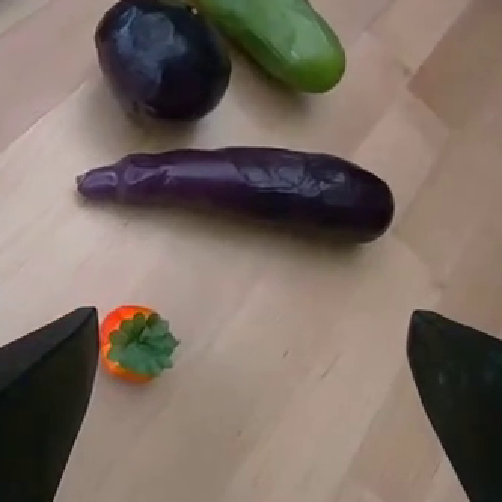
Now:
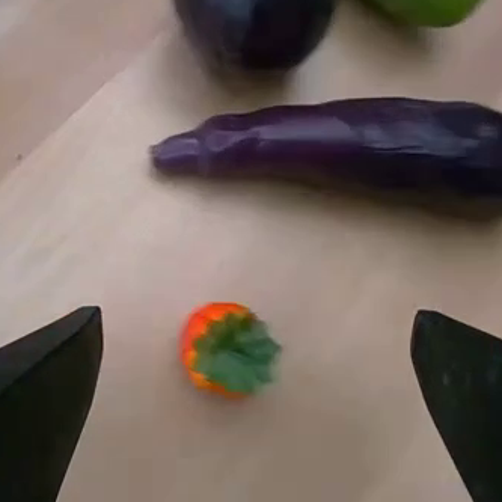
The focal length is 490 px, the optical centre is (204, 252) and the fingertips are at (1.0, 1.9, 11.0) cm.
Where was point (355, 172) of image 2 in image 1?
[240, 205]
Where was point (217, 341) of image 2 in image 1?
[129, 336]
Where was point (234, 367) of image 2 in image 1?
[141, 356]
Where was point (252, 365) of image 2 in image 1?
[155, 355]
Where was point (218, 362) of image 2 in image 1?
[128, 352]
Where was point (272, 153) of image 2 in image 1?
[176, 187]
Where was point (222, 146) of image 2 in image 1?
[136, 180]
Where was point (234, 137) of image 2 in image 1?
[146, 173]
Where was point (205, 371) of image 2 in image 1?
[118, 360]
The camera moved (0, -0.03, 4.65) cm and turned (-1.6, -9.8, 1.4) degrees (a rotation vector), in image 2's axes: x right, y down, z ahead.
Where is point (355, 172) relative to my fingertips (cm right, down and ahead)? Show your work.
Same point in image 1: (240, 205)
Lens distortion: small
With the camera's turn undone = (240, 205) rotated by (1.6, 9.8, -1.4) degrees = (325, 188)
Parallax in x = 325 - 355 = -30 px
Pixels from centre = 325 - 204 = 121 px
Depth = (focal length × move right - pixels from centre × move ahead) / parallax = (490 × 0 - 121 × 4.65) / (-30) = (0 - 562.65) / (-30) = -562.65 / (-30) = 18.8 cm
Right of the camera = (x - centre x) × depth / focal length = (355 - 204) × 18.8 / 490 = 5.8 cm
Down from the camera = (y - centre y) × depth / focal length = (172 - 252) × 18.8 / 490 = -3.1 cm
Offset = (right, down, depth) - fingertips = (5.8, -3.1, 18.8) - (1.0, 1.9, 11.0) = (4.8, -5.0, 7.8) cm
Would the fingertips close on that exact spot? no
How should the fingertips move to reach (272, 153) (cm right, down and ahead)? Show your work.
Same point in image 1: (176, 187)
Lens distortion: small
With the camera's turn undone = (176, 187) rotated by (1.6, 9.8, -1.4) degrees = (258, 172)
Parallax in y = 172 - 153 = 19 px
Pixels from centre = 172 - 252 = -80 px
Depth = (focal length × move down - pixels from centre × move ahead) / parallax = (490 × (-0.03) - (-80) × 4.65) / 19 = (-14.7 - (-372)) / 19 = 357.3 / 19 = 18.8 cm
Right of the camera = (x - centre x) × depth / focal length = (272 - 204) × 18.8 / 490 = 2.6 cm
Down from the camera = (y - centre y) × depth / focal length = (153 - 252) × 18.8 / 490 = -3.8 cm
Offset = (right, down, depth) - fingertips = (2.6, -3.8, 18.8) - (1.0, 1.9, 11.0) = (1.6, -5.7, 7.8) cm
Would the fingertips close on that exact spot? no
